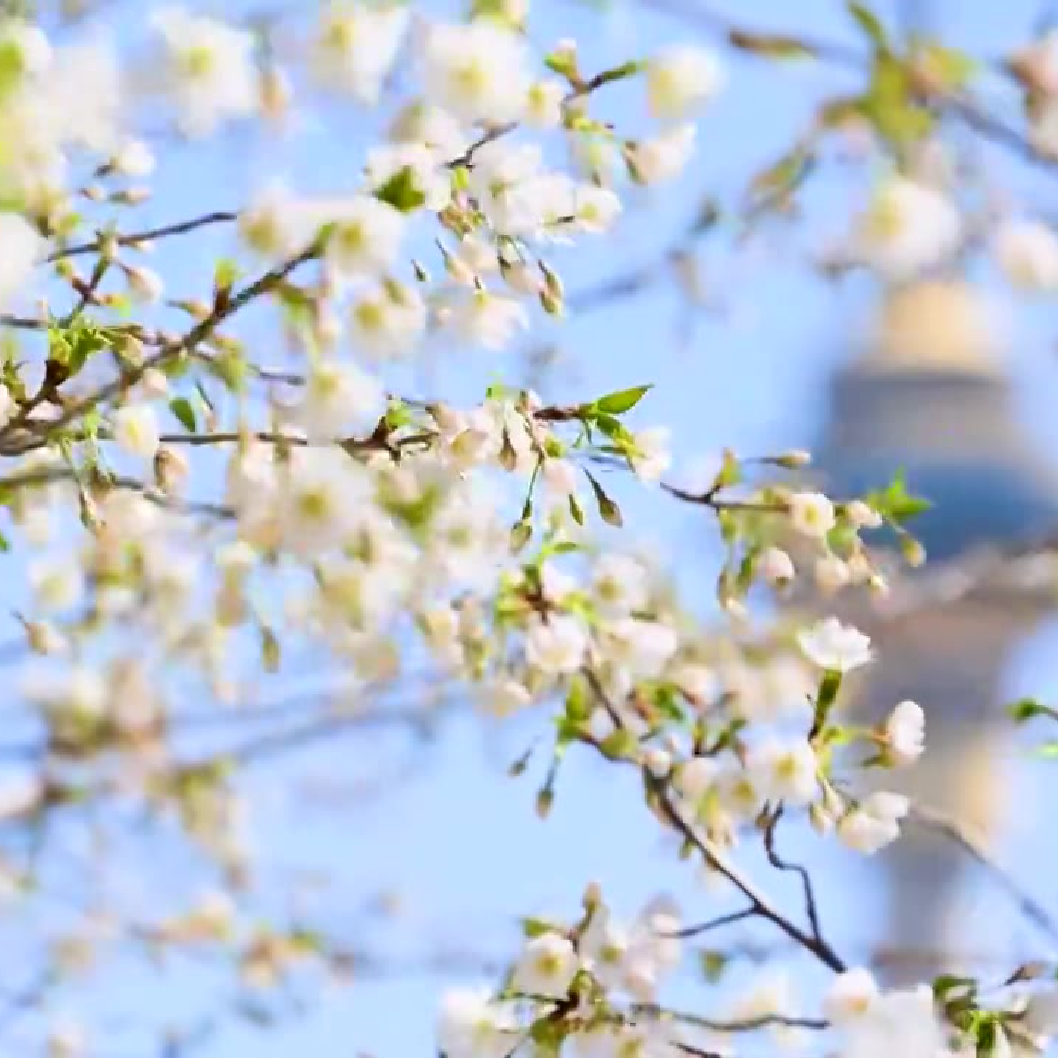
Across, is the white blossom at <476, 71> bigger than 1 cm?
A. No
B. Yes
Answer: B. Yes
Compute the depth of the white blossom at <476, 71> in camera coordinates.
A. 85.1 cm
B. 44.8 cm
Answer: A. 85.1 cm
